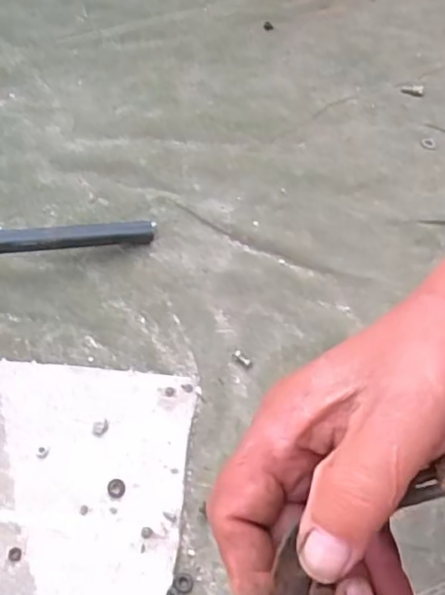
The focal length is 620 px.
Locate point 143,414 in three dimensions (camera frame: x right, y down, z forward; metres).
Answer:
(-0.077, 0.113, 0.614)

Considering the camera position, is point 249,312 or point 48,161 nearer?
point 249,312

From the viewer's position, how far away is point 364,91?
881mm

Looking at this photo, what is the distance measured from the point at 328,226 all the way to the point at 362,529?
0.568 metres

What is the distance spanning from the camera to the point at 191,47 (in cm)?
90.4

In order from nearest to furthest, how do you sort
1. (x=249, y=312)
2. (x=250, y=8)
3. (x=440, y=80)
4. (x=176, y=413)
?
(x=176, y=413)
(x=249, y=312)
(x=440, y=80)
(x=250, y=8)

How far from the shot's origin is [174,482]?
0.588m

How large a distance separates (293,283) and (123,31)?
0.532 meters

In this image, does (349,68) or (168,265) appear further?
(349,68)

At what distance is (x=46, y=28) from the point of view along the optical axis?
94.1cm

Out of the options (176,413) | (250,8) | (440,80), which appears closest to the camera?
(176,413)

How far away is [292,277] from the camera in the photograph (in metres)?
0.700

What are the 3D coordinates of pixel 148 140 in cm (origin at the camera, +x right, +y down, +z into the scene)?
(-9.9, -21.1, 82.5)

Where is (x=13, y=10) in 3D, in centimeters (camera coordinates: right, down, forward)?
(-33.9, -46.5, 97.3)

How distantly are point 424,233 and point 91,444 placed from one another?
437 mm

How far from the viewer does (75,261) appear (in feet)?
2.354

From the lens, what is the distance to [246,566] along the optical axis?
23.2 cm

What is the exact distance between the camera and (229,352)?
658 millimetres

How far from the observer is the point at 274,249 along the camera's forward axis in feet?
2.366

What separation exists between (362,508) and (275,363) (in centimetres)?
45.8

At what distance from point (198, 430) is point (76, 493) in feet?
0.409

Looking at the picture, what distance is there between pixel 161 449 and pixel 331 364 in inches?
15.53

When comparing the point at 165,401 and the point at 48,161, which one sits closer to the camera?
the point at 165,401
